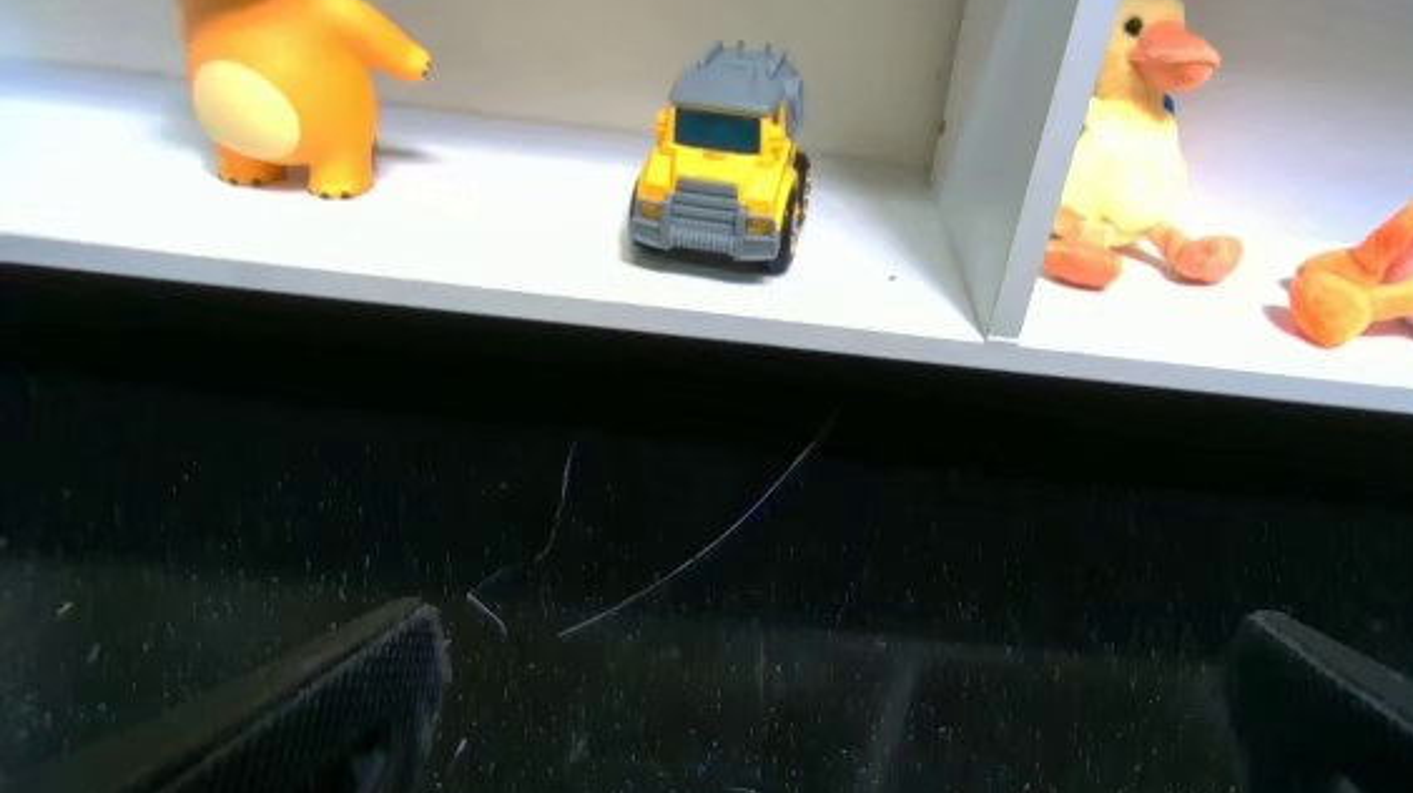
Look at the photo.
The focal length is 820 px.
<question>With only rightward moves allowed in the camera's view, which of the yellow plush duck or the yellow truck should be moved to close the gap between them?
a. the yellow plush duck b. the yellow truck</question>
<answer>b</answer>
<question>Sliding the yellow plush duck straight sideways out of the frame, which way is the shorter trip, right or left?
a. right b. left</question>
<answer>a</answer>
